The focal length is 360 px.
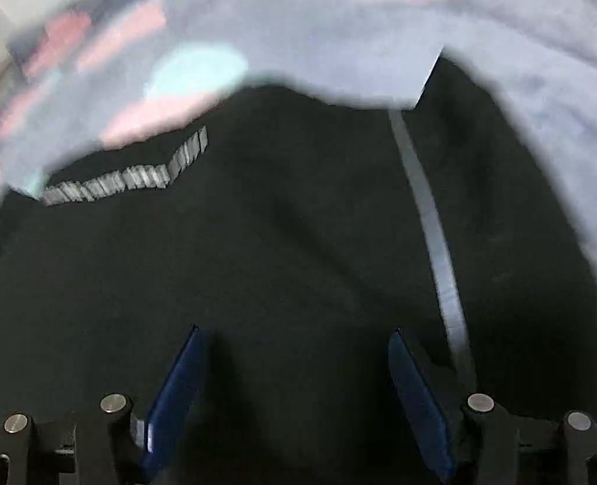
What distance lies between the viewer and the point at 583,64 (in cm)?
26.2

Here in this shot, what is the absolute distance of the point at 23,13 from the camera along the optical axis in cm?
79.8

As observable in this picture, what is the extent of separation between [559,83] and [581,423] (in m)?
0.34

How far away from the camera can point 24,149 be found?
0.56m

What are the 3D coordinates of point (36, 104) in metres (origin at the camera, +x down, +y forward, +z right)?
(-0.327, 0.653, -0.624)

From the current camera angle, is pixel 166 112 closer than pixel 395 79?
No

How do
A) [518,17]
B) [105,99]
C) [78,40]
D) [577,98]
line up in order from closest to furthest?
[577,98], [518,17], [105,99], [78,40]

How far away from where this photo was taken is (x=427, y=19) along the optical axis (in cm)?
36.6

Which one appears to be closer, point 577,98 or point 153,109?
point 577,98

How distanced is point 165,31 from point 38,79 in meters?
0.53

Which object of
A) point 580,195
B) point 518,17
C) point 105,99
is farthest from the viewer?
point 105,99

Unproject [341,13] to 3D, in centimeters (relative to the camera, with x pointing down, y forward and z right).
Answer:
(-31.0, 42.1, 5.9)

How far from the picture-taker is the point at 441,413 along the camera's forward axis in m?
0.07

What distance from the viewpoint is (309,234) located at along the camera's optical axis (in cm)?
17.9

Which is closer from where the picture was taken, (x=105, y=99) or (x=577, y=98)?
(x=577, y=98)

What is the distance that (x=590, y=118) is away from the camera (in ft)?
0.75

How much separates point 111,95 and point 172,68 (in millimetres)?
123

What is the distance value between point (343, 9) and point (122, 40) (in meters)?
0.49

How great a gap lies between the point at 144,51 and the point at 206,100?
27.0 cm

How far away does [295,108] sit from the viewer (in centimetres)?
23.2

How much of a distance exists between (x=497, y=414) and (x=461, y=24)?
17.10 inches

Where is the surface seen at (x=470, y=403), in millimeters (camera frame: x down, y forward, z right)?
(39, 74, 41)

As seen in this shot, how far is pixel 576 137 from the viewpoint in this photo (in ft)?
0.74
